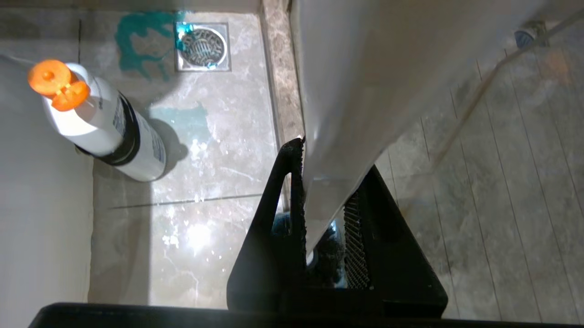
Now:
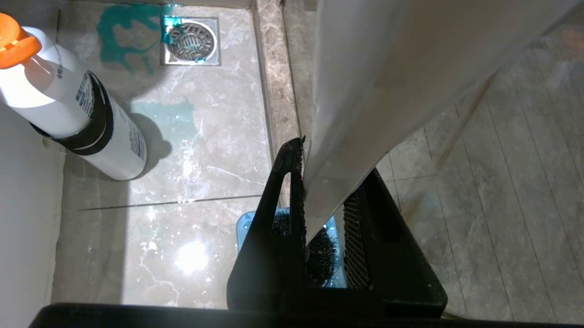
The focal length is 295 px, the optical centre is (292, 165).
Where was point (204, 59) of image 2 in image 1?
[215, 64]
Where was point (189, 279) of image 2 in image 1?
[206, 269]
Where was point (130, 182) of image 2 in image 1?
[152, 183]
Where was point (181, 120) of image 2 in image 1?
[196, 125]
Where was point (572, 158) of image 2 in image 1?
[565, 155]
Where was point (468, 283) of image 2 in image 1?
[458, 273]
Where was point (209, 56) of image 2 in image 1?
[219, 61]
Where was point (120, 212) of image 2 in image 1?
[144, 210]
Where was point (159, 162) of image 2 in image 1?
[177, 164]
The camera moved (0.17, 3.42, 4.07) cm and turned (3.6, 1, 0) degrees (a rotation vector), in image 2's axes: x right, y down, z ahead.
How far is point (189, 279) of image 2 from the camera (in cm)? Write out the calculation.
Match in image 1: (206, 269)
Lens distortion: small
With the camera's turn undone = (206, 269) rotated by (-3.6, -1, 0) degrees = (198, 291)
Shift in y = 291 − 279 = 12 px
Pixels from centre = 291 − 165 = 126 px
Depth = (focal length × move down − pixels from centre × move ahead) / shift = (295 × 3.42 − 126 × 4.07) / 12 = (1008.9 − 512.82) / 12 = 496.08 / 12 = 41.3 cm
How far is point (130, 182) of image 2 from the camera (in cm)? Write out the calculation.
Match in image 1: (152, 183)
Lens distortion: small
With the camera's turn undone = (152, 183) rotated by (-3.6, -1, 0) degrees = (145, 202)
Shift in y = 202 − 182 = 20 px
Pixels from centre = 202 − 165 = 37 px
Depth = (focal length × move down − pixels from centre × move ahead) / shift = (295 × 3.42 − 37 × 4.07) / 20 = (1008.9 − 150.59) / 20 = 858.31 / 20 = 42.9 cm
